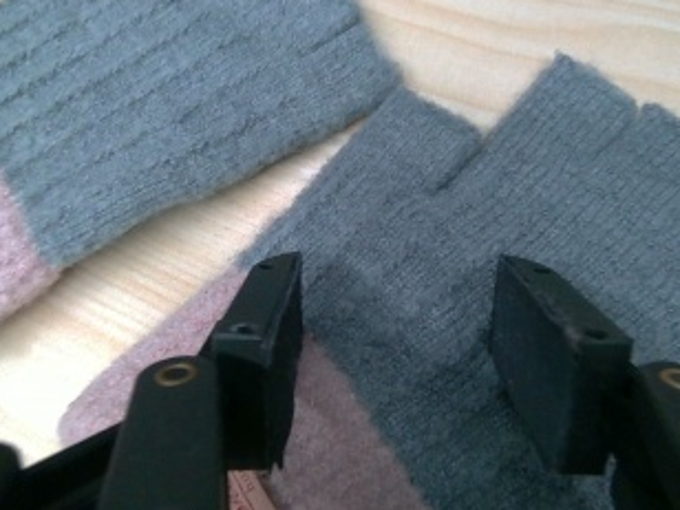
I want the one farther from the camera, pixel (572, 418) or pixel (224, 224).
It would be pixel (224, 224).

How far off is pixel (210, 250) from whoever took this picture? (in centimeters)
I'd say 12.6 centimetres.

Could you tell me how far apart pixel (224, 224) and pixel (402, 327) really are? (in centimeters)
Straight line: 5.4 centimetres.

Checking: how far is pixel (208, 100) from my camera right now? (in centimeters)
About 12.7 centimetres from the camera.

State how much farther from the camera pixel (151, 261) is than pixel (239, 475). (in centimeters)
2.7 centimetres farther.

Where along the depth axis is pixel (402, 327), counting from the camera? (in centimeters)
Around 11.4 centimetres.

